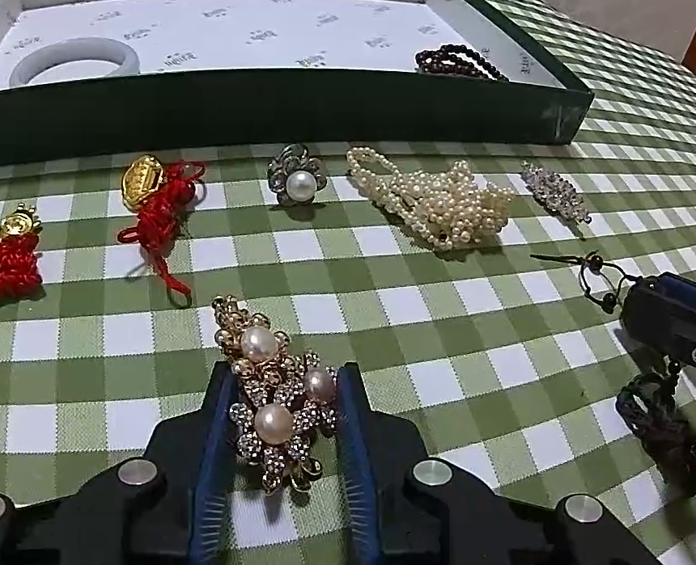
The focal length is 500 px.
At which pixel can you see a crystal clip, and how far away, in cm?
[555,191], 21.0 cm

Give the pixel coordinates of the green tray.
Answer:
(256, 123)

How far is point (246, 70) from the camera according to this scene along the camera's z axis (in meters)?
0.17

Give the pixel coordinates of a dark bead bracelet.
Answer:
(458, 62)

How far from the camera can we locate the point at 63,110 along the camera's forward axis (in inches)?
6.14

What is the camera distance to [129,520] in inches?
2.54

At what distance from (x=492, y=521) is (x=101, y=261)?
136 mm

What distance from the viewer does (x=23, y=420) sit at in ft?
0.35

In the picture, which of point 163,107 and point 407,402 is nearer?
point 407,402

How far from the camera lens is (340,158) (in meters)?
0.20

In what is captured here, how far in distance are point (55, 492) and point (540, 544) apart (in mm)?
107

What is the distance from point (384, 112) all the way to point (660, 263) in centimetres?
15.0

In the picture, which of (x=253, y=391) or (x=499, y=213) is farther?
(x=499, y=213)

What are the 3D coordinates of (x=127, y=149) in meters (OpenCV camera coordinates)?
(-0.088, -0.053, 0.182)

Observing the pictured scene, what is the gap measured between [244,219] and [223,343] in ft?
0.18

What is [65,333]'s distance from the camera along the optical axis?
128mm

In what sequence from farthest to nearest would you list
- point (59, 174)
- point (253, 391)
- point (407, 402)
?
point (59, 174)
point (407, 402)
point (253, 391)

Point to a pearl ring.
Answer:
(298, 183)

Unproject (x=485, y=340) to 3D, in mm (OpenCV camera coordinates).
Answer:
(45, 19, 157)

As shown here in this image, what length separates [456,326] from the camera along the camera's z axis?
0.16 metres

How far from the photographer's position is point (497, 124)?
0.753 feet

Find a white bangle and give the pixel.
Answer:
(78, 62)
